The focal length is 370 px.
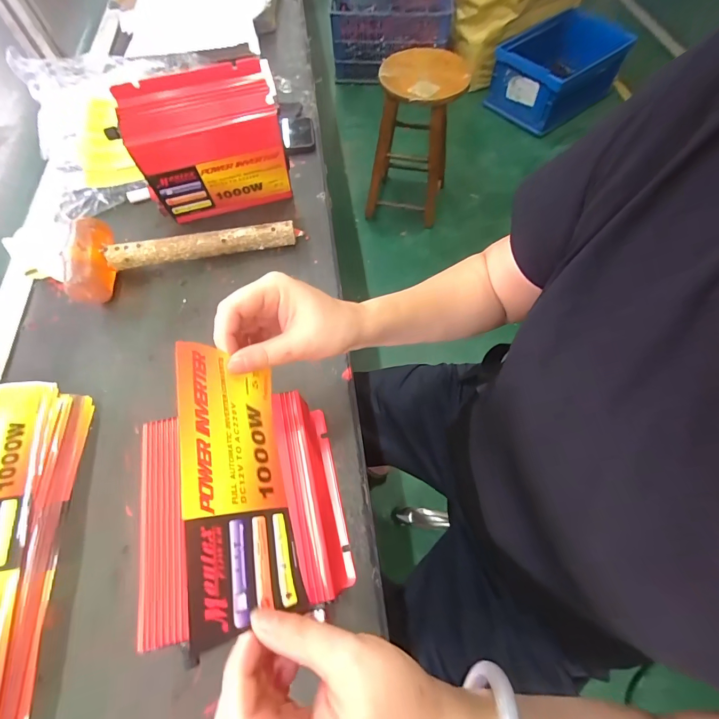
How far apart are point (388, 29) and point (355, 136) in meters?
0.534

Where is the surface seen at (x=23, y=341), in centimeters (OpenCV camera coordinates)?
(-40.4, -2.2, 44.6)

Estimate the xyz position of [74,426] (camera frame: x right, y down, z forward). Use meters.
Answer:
(-0.296, 0.070, 0.386)

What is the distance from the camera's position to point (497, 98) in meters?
1.600

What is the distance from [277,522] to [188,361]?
0.119 meters

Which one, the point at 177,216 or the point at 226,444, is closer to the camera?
the point at 226,444

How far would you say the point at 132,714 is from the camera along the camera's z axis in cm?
29.5

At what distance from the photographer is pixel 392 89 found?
107.8 centimetres

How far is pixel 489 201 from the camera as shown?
1.466m

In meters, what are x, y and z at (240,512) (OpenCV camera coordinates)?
(-0.071, 0.091, 0.220)

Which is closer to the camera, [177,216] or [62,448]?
[62,448]

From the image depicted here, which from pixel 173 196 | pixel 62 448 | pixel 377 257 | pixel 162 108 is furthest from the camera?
pixel 377 257

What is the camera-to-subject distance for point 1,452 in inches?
13.58

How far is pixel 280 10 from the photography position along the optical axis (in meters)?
0.761

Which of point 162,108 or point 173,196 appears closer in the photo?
point 162,108

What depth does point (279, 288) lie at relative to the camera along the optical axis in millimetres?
273

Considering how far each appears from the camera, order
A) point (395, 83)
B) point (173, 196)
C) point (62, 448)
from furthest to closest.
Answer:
1. point (395, 83)
2. point (173, 196)
3. point (62, 448)

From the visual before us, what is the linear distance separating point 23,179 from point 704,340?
911mm

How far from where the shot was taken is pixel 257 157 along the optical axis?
45.7 cm

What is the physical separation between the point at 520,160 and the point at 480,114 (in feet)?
0.983

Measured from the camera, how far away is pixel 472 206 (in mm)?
1466

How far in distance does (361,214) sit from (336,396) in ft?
4.098

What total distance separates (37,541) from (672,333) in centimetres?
49.9
